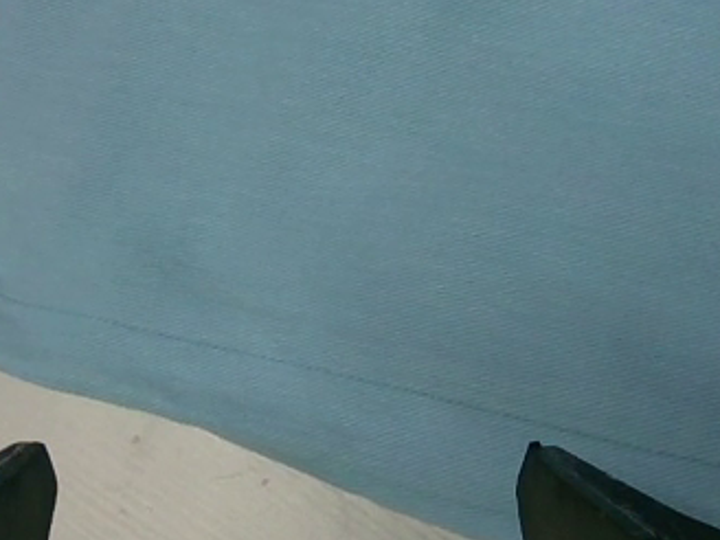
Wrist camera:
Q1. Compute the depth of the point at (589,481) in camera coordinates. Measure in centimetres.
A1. 12.0 cm

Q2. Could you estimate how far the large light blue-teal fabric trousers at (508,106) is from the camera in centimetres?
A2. 25.9 cm

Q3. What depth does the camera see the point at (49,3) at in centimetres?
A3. 29.2 cm

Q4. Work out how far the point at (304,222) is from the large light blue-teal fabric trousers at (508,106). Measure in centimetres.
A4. 7.0 cm

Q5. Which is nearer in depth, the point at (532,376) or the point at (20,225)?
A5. the point at (532,376)

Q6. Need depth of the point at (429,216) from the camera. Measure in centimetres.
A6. 26.4 cm

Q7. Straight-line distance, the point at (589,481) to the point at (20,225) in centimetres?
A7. 23.8 cm

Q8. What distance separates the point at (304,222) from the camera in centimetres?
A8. 27.3 cm

